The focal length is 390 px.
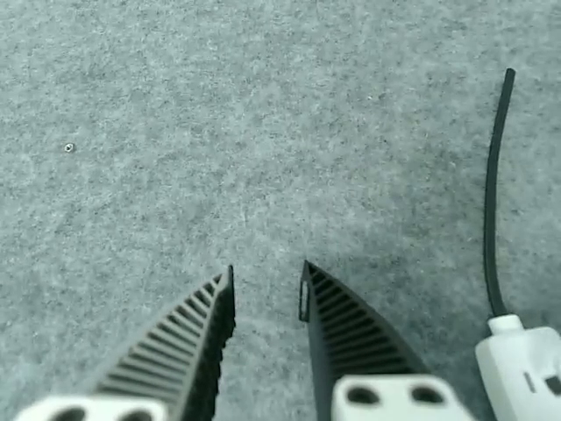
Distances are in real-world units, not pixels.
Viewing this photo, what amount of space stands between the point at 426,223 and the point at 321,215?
50 millimetres

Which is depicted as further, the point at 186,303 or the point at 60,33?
the point at 60,33

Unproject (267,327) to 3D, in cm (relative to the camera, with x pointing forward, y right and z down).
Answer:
(18.0, -0.5, 5.3)

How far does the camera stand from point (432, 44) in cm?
23.1

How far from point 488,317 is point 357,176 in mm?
87

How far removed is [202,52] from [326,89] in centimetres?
8.3

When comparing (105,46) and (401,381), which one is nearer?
(401,381)

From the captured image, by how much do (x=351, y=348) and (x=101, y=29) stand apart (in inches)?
10.80

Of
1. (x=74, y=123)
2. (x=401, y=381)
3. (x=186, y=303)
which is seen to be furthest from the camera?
(x=74, y=123)

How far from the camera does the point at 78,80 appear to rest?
252mm

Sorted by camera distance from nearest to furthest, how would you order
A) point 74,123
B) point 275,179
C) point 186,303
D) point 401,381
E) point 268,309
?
1. point 401,381
2. point 186,303
3. point 268,309
4. point 275,179
5. point 74,123

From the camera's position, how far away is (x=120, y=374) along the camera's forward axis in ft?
0.268

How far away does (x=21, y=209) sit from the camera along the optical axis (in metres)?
0.219

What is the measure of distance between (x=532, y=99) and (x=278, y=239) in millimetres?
153

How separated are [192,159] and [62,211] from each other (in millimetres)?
75

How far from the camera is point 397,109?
0.217m

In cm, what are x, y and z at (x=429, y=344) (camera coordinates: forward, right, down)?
(17.0, 6.4, 5.7)

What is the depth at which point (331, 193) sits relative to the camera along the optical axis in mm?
202

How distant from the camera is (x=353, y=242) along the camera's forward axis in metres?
0.191

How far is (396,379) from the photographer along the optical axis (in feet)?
0.226

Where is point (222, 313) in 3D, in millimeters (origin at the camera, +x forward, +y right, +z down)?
(109, -16, 28)

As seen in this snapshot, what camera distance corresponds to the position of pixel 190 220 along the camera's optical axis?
20.5 cm

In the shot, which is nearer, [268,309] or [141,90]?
[268,309]
